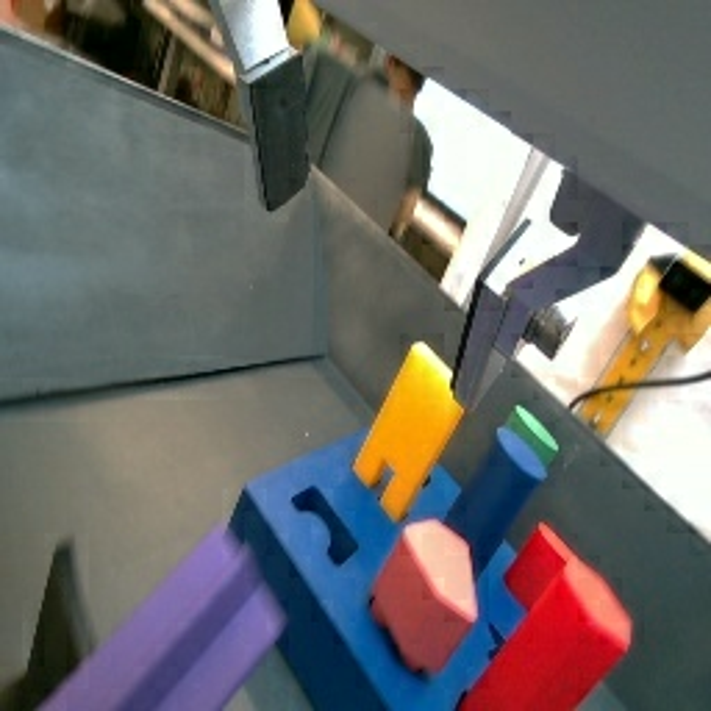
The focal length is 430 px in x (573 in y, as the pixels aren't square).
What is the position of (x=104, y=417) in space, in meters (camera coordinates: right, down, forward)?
(-0.192, 0.037, 0.340)

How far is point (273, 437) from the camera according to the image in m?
0.435

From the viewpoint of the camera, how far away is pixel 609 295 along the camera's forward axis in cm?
53.4

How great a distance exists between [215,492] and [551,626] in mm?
249

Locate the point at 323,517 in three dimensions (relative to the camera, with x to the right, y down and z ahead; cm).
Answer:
(-1.8, 9.4, 33.5)

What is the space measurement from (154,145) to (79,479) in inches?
9.83

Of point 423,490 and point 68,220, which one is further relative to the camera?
point 423,490

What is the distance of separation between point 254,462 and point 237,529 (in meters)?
0.093

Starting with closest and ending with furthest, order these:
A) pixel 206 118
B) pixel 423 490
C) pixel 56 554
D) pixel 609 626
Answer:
pixel 56 554
pixel 609 626
pixel 423 490
pixel 206 118

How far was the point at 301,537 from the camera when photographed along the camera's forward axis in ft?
0.965

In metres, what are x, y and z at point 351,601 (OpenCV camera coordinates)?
(0.002, 0.119, 0.279)

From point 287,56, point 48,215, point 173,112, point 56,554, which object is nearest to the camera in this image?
point 287,56

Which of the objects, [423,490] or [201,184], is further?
[201,184]

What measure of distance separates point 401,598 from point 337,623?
41 millimetres

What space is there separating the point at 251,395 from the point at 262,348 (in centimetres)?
6.1

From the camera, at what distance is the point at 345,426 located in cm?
52.0

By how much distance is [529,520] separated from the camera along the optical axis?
48.9cm

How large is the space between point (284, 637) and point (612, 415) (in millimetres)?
426

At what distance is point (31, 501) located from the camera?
0.882 feet

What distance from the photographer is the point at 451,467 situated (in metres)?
0.536

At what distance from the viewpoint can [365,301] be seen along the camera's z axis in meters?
0.599

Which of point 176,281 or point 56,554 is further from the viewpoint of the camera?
point 176,281

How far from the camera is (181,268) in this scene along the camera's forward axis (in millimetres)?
429
